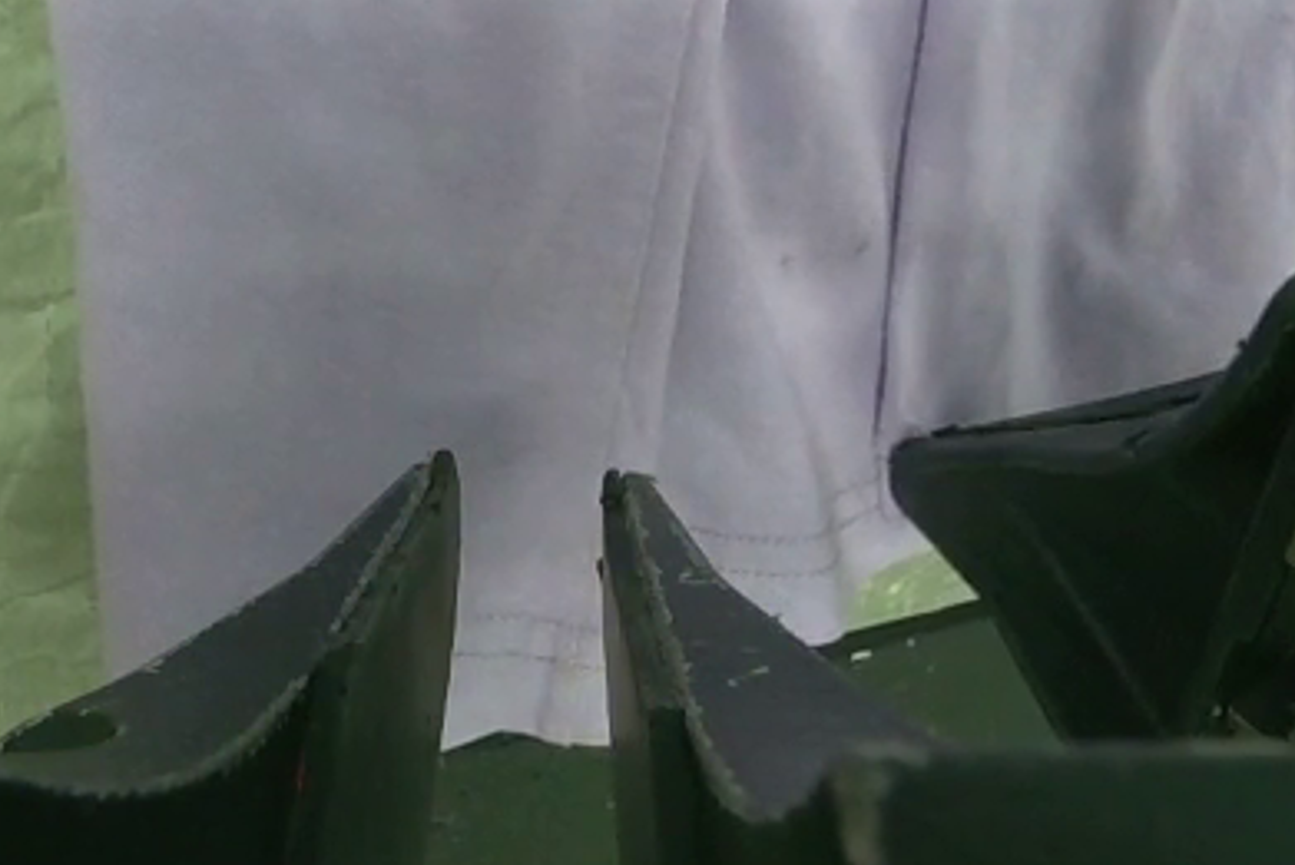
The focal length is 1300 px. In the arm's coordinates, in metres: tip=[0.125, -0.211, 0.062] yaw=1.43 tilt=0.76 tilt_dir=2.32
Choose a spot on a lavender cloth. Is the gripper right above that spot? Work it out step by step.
Lavender cloth: pixel (710, 14)
Going straight down, the gripper lands at: (360, 361)
Offset right in the image: about 0.058 m
Offset up in the image: about 0.049 m
Image right, in the arm's axes = (cos(yaw), sin(yaw)) = (cos(1.43), sin(1.43)) = (0.140, 0.990)
Image up, in the arm's axes = (-sin(yaw), cos(yaw)) = (-0.990, 0.140)
Move = offset right * image right + offset up * image up = 0.058 * (0.140, 0.990) + 0.049 * (-0.990, 0.140) = (-0.040, 0.064) m
New position = tip + move = (0.125, -0.211) + (-0.040, 0.064) = (0.085, -0.147) m
Distance to move = sqrt((-0.040)^2 + 0.064^2) = 0.075 m
Lined up (within 0.02 m)? 0.075 >= 0.02, so no
